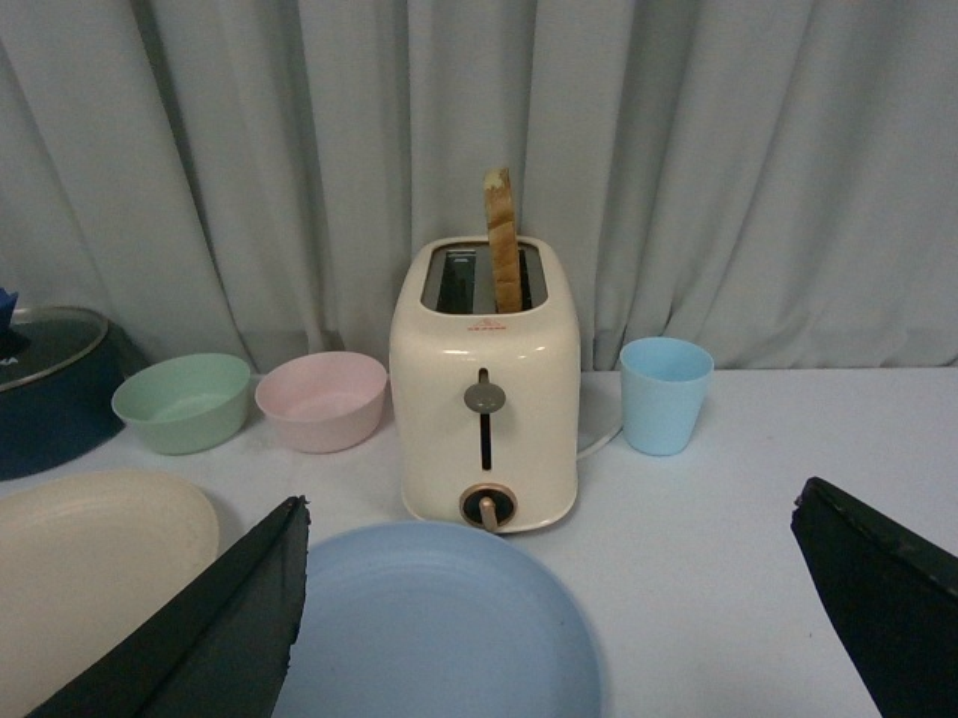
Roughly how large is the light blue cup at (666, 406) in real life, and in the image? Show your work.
Actual span ≈ 10.1 cm
Edges: (666, 338), (666, 455)
Span in pixels = 455 - 338 = 117 px
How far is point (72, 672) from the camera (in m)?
0.350
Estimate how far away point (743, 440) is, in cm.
52.6
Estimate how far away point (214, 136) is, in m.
0.498
